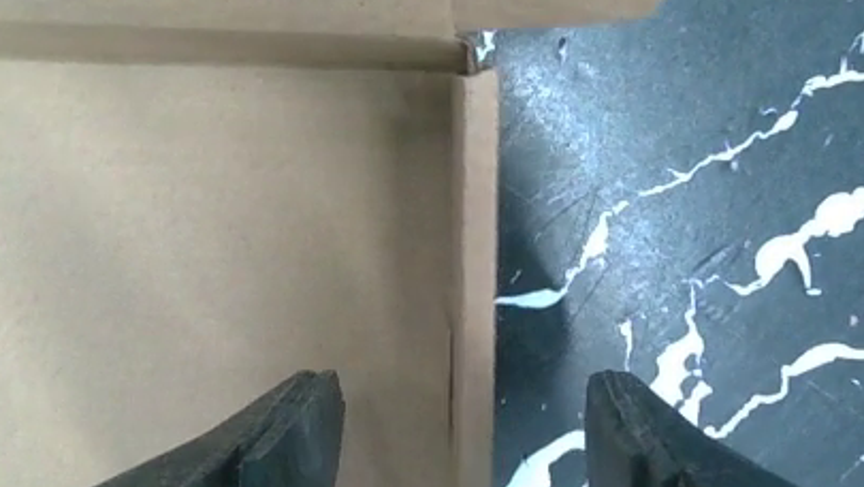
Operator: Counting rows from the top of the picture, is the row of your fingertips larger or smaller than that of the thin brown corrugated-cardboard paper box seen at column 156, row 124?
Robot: Larger.
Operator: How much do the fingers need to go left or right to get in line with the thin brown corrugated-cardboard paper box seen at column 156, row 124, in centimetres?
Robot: Left 5.2 cm.
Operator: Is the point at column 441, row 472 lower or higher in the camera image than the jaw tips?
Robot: Lower.
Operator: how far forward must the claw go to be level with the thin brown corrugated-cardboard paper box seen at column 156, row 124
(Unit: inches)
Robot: 1.4 in.
